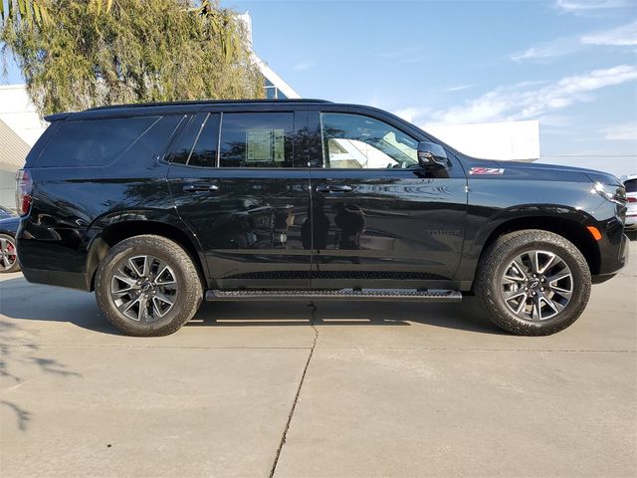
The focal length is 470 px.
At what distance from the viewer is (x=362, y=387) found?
3.16 meters

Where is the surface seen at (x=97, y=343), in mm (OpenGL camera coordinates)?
(-1955, -918, -4180)

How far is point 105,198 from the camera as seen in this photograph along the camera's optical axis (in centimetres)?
420

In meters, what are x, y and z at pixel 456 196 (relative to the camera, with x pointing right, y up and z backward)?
(1.18, 0.36, -4.06)

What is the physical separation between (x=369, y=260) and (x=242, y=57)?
12045 mm

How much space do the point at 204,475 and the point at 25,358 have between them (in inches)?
94.6

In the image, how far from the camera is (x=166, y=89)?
485 inches

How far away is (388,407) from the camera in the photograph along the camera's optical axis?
2.88 m

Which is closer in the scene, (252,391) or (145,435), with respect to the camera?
(145,435)

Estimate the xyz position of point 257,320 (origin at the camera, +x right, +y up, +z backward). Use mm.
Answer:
(-623, -825, -4816)

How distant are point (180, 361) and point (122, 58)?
10.5 meters

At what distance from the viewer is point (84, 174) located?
4250 mm

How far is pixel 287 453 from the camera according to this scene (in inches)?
94.7

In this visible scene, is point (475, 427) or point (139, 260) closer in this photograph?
point (475, 427)

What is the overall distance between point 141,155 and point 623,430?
4.10m

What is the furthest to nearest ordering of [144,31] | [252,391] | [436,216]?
[144,31] → [436,216] → [252,391]

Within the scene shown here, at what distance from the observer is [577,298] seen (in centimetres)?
407

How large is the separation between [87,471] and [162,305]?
2.13 meters

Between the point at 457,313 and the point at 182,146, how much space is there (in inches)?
129

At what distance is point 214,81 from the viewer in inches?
517

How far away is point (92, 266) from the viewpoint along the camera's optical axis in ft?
14.2

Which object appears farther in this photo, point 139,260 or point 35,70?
point 35,70

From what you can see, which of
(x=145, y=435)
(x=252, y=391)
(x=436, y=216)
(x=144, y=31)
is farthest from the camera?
(x=144, y=31)
